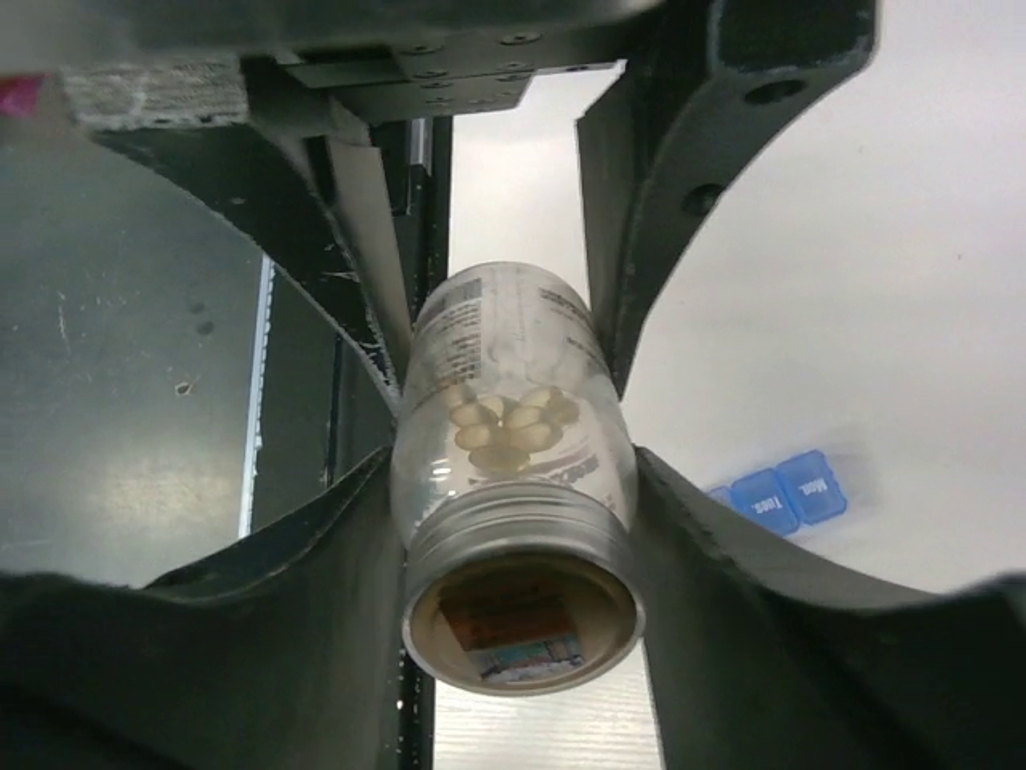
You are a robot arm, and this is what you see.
how long the bottle at (x=515, y=474) is in millimeters? Leave out the unit.
Answer:
99
20 millimeters of clearance, enough for the bottle at (x=515, y=474)? Yes or no?
Answer:
No
Estimate the camera's range to the bottle at (x=515, y=474). In millimeters, please. Leave out the unit.
Answer:
108
